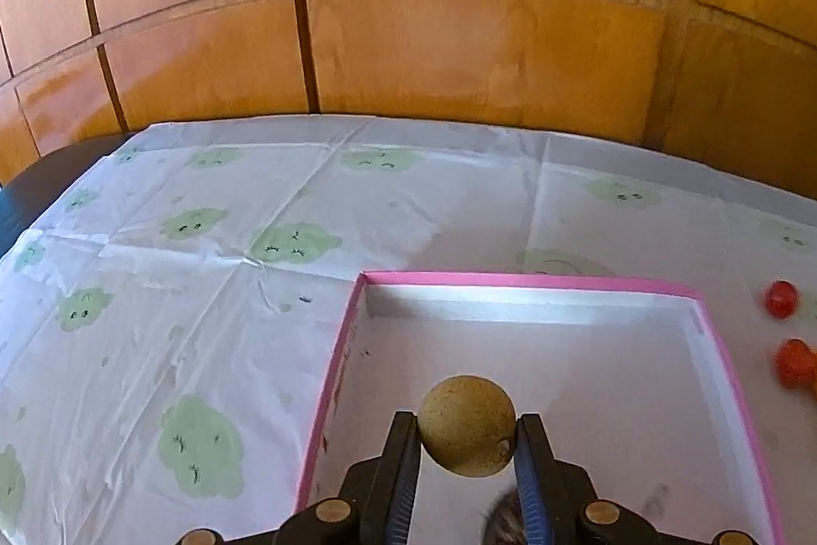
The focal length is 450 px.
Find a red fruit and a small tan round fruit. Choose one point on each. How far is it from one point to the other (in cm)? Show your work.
Red fruit: at (793, 360), depth ≈ 21.0 cm
Small tan round fruit: at (465, 416), depth ≈ 10.4 cm
Offset in the image plane ≈ 19.4 cm
Depth offset = 21.0 − 10.4 = 10.6 cm
Distance = √(offset in the image plane² + depth offset²) = √(19.4² + 10.6²) = 22.1 cm
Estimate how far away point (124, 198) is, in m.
0.352
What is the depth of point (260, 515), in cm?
16.7
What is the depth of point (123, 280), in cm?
27.0
